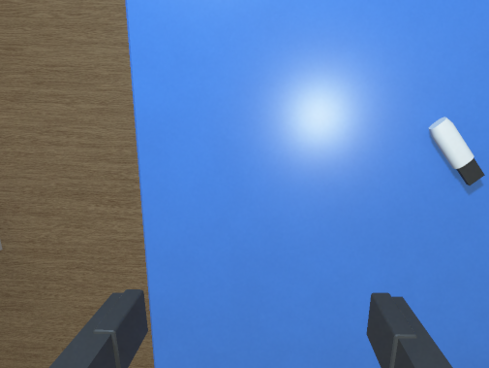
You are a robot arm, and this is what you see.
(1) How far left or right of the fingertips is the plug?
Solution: 14.3 centimeters right
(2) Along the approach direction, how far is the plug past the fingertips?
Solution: about 12.1 centimeters
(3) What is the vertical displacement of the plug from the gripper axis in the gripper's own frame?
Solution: 6.5 centimeters up
